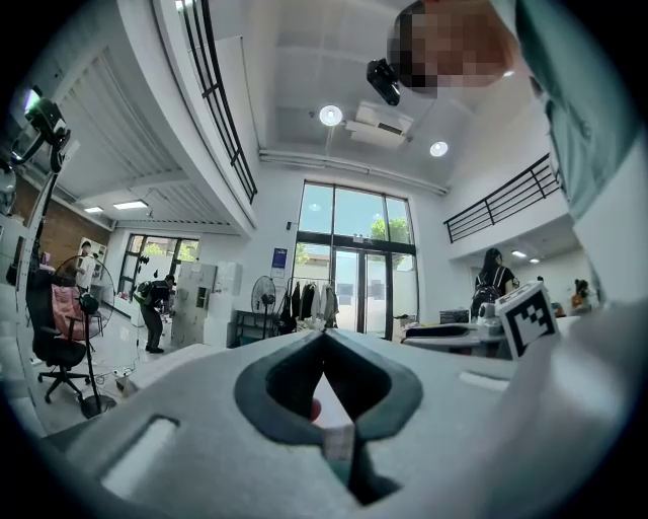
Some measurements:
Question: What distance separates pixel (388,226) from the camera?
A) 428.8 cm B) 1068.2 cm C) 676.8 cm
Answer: A) 428.8 cm

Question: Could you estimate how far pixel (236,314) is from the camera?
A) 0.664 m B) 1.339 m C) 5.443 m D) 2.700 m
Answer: D) 2.700 m

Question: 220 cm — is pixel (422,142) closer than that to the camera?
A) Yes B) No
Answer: B) No

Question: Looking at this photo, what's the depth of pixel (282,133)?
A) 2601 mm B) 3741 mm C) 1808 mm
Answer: B) 3741 mm

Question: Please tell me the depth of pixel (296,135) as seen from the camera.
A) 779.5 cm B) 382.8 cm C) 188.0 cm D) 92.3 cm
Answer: B) 382.8 cm

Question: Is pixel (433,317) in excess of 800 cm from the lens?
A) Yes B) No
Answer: B) No

